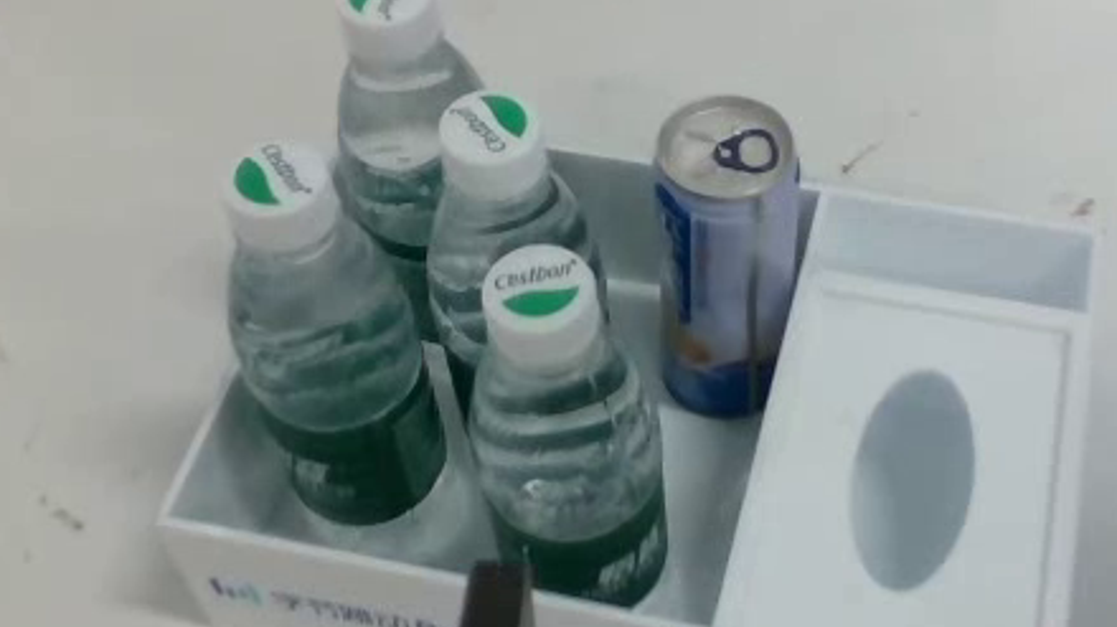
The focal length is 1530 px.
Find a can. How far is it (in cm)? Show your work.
Position in the image: (724, 250)
Edges: (663, 260), (797, 253)
Size in the image = sqrt((797 - 663)^2 + (260 - 253)^2) = 134 px
Actual size ≈ 4.8 cm
Depth = focal length * actual size / size in the image = 1530 * 4.8 / 134 = 54.8 cm
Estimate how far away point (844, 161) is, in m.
0.704
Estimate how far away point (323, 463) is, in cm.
52.5
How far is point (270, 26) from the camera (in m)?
0.766
